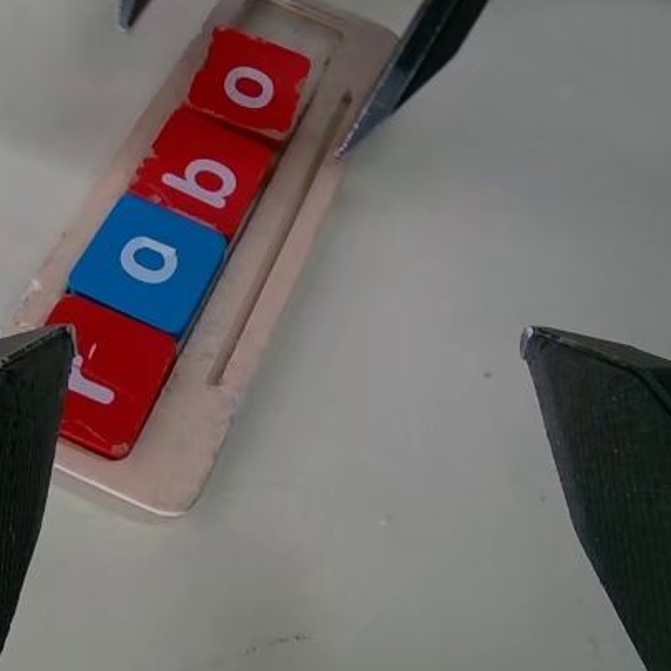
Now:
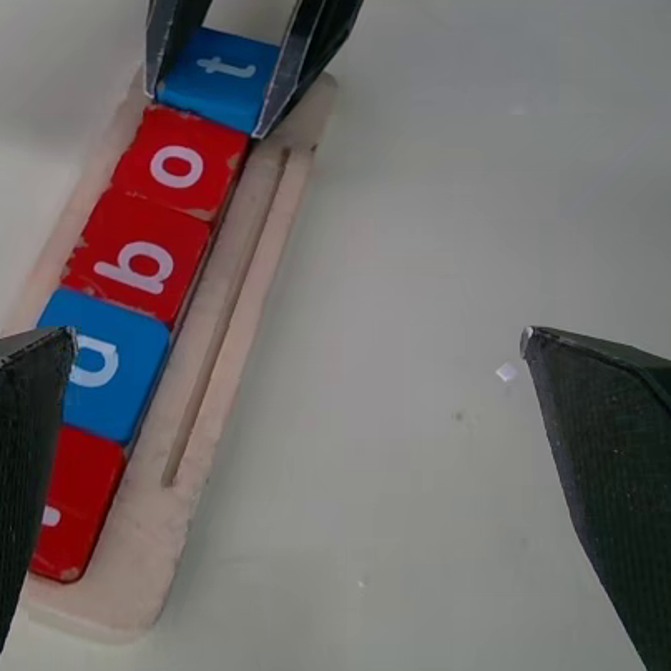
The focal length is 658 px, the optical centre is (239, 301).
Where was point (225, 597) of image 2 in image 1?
[258, 492]
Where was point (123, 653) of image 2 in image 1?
[159, 530]
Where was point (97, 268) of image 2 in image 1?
[164, 178]
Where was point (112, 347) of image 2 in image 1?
[172, 250]
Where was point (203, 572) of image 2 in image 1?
[239, 467]
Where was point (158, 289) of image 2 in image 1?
[220, 204]
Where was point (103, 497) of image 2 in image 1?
[154, 385]
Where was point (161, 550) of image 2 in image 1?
[203, 441]
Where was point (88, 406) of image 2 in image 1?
[147, 300]
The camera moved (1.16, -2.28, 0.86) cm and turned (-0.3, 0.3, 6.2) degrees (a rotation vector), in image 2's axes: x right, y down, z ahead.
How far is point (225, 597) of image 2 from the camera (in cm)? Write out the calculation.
Same point in image 1: (258, 492)
Lens distortion: small
Without the rotation = (258, 492) rotated by (0.3, -0.3, -6.2) degrees = (275, 485)
Disparity in y = 485 − 597 = -112 px
Pixels from centre = 485 − 301 = 184 px
Depth = (focal length × move down − pixels from centre × move ahead) / disparity = (658 × (-2.28) − 184 × 0.86) / (-112) = (-1500.24 − 158.24) / (-112) = -1658.48 / (-112) = 14.8 cm
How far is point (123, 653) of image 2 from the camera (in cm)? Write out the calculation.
Same point in image 1: (159, 530)
Lens distortion: small
Without the rotation = (159, 530) rotated by (0.3, -0.3, -6.2) degrees = (181, 534)
Disparity in y = 534 − 653 = -119 px
Pixels from centre = 534 − 301 = 233 px
Depth = (focal length × move down − pixels from centre × move ahead) / disparity = (658 × (-2.28) − 233 × 0.86) / (-119) = (-1500.24 − 200.38) / (-119) = -1700.62 / (-119) = 14.3 cm
